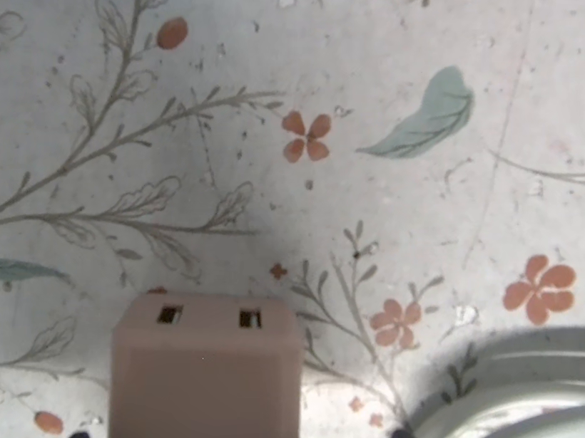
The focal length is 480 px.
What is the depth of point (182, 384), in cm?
9.6
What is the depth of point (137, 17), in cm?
11.2
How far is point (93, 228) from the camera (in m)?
0.119
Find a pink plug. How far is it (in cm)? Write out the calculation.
Location: (203, 418)
Edges: (108, 418), (299, 427)
Apparent size = √((299 - 108)² + (427 - 418)²) = 191 px
Physical size ≈ 3.9 cm
Distance from the camera = focal length · physical size / apparent size = 480 · 3.9 / 191 = 9.8 cm
